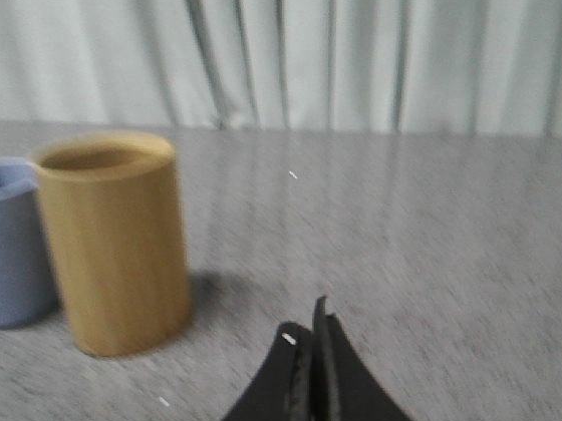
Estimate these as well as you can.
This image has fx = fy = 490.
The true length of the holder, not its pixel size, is 14.7 centimetres.
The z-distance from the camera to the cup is 32.0 centimetres.
